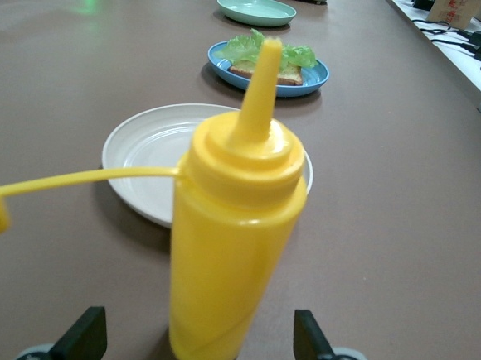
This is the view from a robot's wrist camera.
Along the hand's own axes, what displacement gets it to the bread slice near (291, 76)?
117 millimetres to the right, 210 millimetres up, 351 millimetres forward

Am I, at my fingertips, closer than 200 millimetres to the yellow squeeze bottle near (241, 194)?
yes

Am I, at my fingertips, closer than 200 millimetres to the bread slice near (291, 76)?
no

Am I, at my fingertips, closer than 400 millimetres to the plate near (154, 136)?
yes

